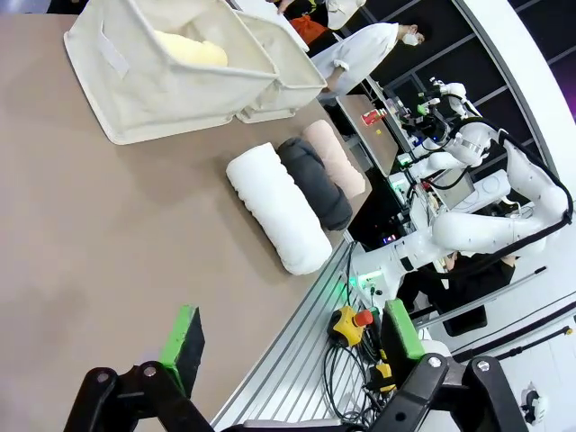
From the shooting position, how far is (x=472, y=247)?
83.0 centimetres

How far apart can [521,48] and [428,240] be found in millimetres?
4137

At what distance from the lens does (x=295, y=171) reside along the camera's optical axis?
63.4 centimetres

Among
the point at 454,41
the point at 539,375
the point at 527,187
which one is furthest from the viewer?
the point at 454,41

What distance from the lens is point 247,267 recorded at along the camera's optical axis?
0.455 meters

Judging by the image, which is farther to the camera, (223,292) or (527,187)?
(527,187)

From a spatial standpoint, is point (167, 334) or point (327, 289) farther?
point (327, 289)

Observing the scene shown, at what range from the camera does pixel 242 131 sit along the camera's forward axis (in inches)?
23.92

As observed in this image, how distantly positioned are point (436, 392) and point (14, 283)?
307 millimetres

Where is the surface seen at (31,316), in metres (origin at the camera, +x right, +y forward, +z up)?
(-0.218, 0.207, -0.081)

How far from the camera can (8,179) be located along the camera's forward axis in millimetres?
231

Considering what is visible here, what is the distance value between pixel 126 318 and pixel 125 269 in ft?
0.168

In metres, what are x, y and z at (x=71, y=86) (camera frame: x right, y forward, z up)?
(-0.278, 0.330, 0.174)

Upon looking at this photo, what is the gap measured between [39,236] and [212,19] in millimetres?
494

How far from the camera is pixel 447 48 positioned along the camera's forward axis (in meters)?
3.800

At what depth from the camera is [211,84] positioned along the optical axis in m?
0.378

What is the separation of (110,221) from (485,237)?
0.899 m

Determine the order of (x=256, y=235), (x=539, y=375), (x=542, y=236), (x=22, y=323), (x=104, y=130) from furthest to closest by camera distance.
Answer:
(x=539, y=375) → (x=542, y=236) → (x=256, y=235) → (x=104, y=130) → (x=22, y=323)

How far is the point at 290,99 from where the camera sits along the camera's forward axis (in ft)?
2.214

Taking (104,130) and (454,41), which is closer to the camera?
(104,130)

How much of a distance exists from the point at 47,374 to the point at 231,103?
17.10 inches

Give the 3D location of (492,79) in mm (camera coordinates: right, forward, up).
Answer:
(2837, 3565, 1958)

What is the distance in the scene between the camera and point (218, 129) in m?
0.551
